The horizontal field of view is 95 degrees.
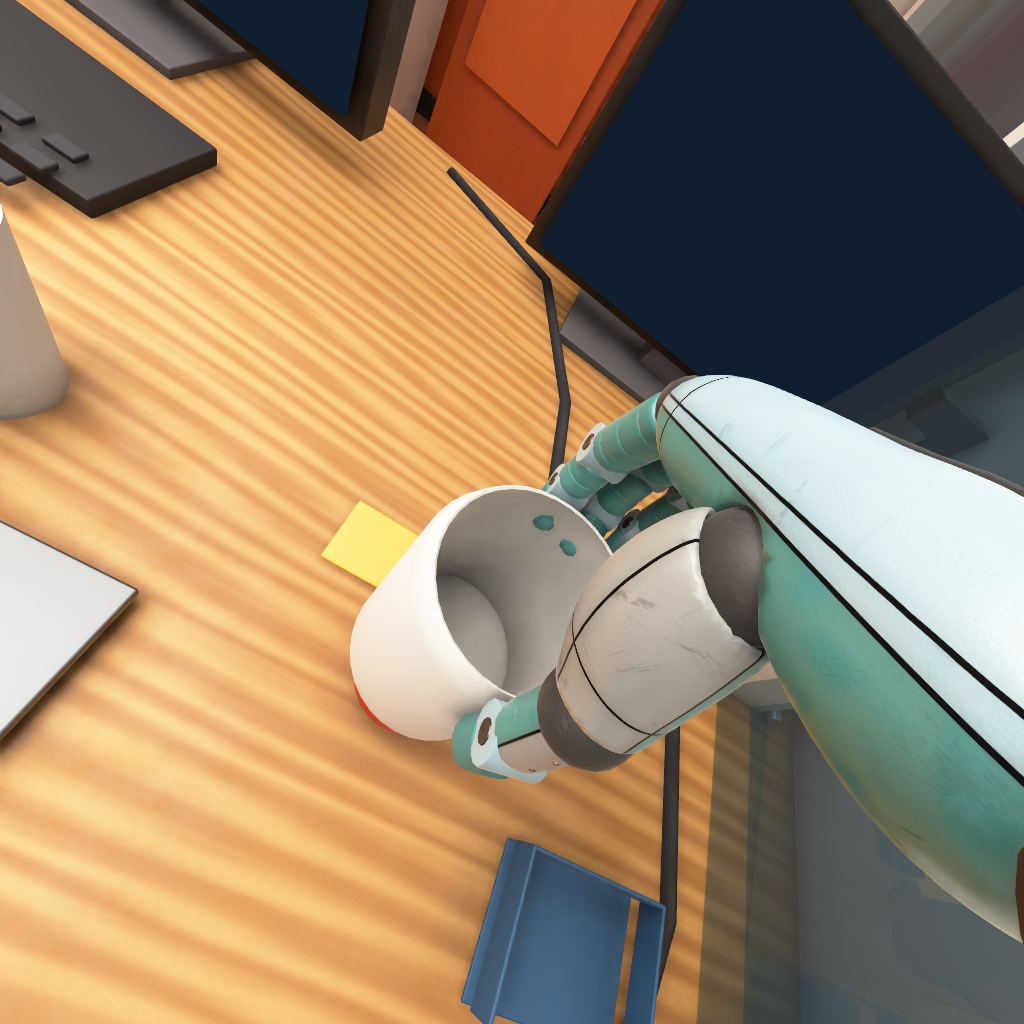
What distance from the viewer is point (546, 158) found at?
6.268 feet

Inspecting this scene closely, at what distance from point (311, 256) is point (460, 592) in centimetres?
41.2

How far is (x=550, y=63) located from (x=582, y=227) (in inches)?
66.51

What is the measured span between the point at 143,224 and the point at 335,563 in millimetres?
349

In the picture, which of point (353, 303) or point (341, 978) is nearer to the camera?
point (341, 978)

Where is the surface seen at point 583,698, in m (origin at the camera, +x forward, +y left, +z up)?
(0.102, -0.016, -0.041)

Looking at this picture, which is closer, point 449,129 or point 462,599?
point 462,599

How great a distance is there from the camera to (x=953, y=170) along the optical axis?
427mm

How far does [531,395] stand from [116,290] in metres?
0.392

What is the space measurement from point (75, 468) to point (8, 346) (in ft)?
0.262

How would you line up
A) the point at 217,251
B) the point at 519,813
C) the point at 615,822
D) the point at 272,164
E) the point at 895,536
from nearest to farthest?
the point at 895,536
the point at 519,813
the point at 615,822
the point at 217,251
the point at 272,164

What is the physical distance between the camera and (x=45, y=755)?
9.92 inches

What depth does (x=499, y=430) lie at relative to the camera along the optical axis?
0.516m

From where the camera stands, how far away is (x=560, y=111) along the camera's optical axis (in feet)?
5.811

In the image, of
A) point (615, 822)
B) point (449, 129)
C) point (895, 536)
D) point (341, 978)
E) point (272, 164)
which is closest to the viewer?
point (895, 536)

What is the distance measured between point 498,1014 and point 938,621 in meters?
0.398

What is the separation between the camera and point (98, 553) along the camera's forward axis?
0.299 m

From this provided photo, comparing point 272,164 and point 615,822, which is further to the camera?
point 272,164

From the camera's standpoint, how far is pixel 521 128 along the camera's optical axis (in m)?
1.863

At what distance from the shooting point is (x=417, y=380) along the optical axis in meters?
0.488

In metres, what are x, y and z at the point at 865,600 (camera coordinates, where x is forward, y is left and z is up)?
(0.059, -0.044, -0.011)

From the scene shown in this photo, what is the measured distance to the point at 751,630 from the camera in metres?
0.081

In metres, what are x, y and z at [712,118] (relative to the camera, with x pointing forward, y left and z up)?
(0.454, -0.194, 0.382)
